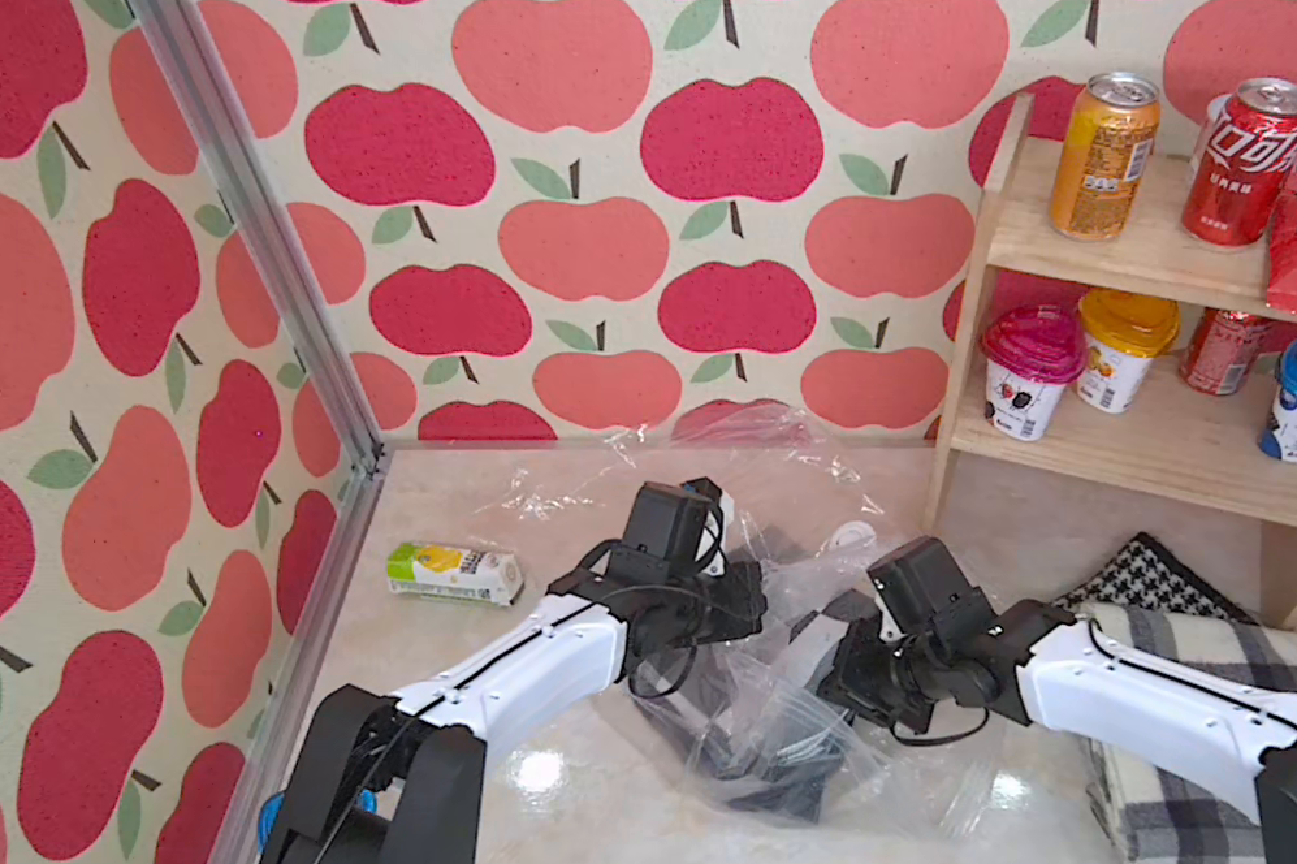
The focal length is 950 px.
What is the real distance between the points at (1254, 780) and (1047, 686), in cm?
15.4
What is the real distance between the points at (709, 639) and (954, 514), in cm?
44.9
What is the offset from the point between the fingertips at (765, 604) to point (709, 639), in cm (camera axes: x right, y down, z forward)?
-4.9, 2.5, -8.7
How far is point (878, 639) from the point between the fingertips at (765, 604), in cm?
14.6
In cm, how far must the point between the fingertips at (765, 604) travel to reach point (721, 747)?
15.2
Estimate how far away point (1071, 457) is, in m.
0.935
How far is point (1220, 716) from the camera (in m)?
0.532
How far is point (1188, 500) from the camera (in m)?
0.902
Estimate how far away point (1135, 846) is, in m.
0.801
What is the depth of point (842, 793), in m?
0.928
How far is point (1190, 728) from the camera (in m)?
0.531
